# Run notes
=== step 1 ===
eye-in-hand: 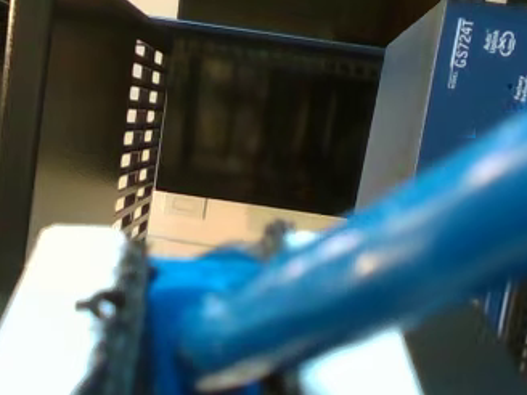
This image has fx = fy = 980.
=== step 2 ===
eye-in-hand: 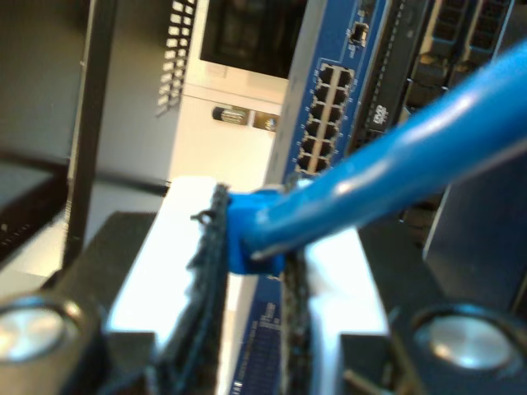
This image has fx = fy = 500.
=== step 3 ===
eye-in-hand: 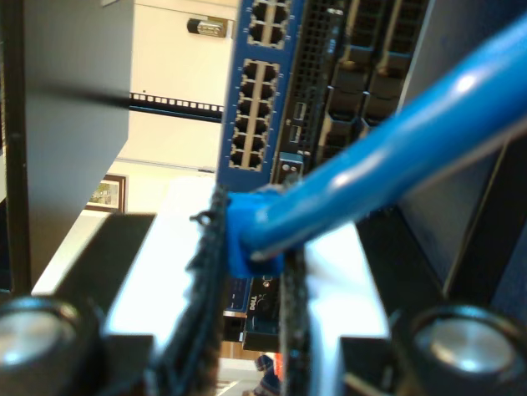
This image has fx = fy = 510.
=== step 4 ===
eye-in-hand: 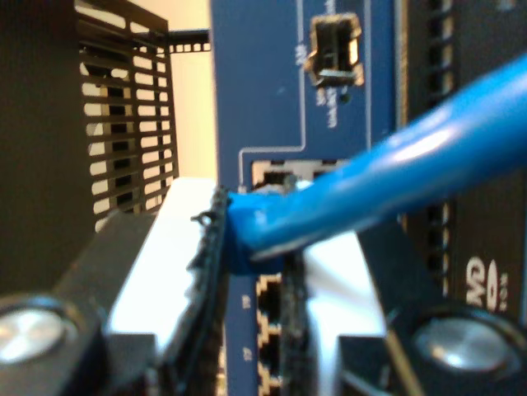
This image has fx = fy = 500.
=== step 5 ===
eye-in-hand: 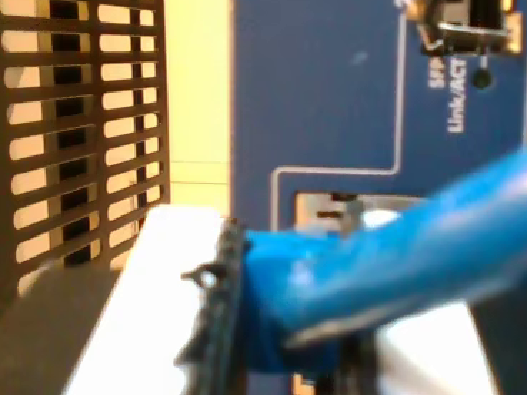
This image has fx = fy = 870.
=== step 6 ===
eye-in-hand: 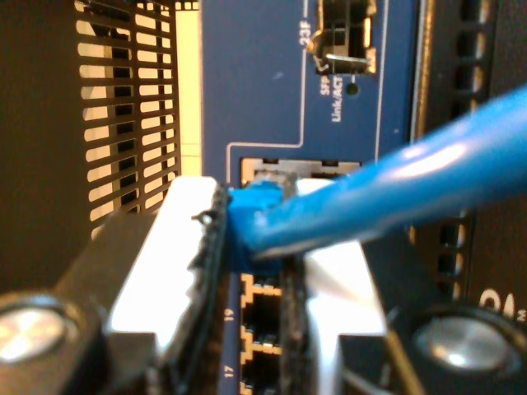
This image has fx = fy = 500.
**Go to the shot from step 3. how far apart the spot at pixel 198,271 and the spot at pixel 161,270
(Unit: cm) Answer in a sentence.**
I get 0.6 cm.

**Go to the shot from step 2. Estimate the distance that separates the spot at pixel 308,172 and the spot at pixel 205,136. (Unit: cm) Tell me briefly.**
241.8 cm or so.

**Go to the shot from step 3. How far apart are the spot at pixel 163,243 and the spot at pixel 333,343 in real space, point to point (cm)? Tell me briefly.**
About 3.4 cm apart.

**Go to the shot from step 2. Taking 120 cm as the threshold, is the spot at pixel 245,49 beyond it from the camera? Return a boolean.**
True

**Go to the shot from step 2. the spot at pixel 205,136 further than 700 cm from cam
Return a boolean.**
False

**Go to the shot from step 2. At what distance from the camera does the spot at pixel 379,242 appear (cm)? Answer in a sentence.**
The camera is 8.5 cm from the spot at pixel 379,242.

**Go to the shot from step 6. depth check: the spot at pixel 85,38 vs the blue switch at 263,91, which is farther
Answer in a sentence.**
That's the spot at pixel 85,38.

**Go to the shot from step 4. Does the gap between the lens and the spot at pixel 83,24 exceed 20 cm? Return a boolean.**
True

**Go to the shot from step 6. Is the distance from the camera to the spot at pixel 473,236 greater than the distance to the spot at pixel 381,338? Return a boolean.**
True

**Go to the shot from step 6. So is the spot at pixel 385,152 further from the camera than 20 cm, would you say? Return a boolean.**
False

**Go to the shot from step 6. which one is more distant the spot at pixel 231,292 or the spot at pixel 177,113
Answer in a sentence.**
I think the spot at pixel 177,113.

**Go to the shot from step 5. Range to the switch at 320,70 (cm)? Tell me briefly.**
Roughly 11.2 cm from the viewpoint.

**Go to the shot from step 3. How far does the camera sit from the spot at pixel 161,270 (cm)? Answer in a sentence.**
It's roughly 7.8 cm from the lens.

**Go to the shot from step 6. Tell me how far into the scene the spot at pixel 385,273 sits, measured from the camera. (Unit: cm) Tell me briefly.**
7.7 cm, roughly.

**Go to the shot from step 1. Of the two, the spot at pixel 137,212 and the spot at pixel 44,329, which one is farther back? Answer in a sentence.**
My answer is the spot at pixel 137,212.

